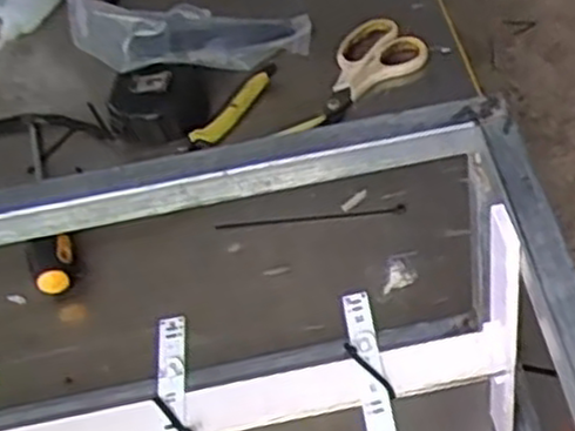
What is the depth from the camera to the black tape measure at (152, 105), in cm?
72.2
